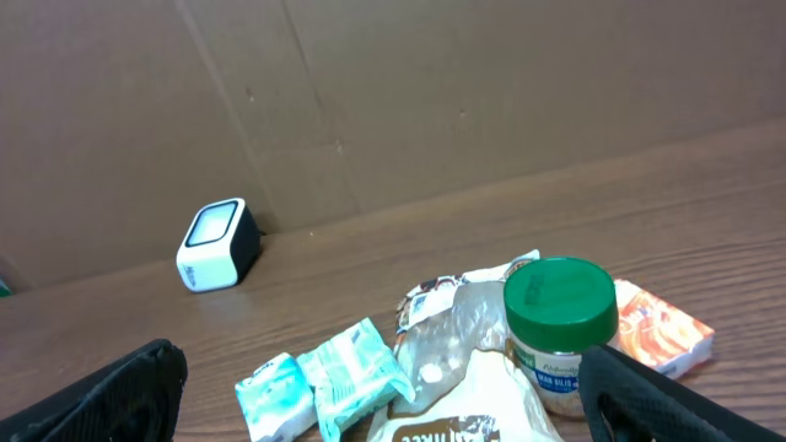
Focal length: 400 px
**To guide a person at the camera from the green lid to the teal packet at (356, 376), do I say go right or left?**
left

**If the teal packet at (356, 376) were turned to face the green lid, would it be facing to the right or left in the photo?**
right

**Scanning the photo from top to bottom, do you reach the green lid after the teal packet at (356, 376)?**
no

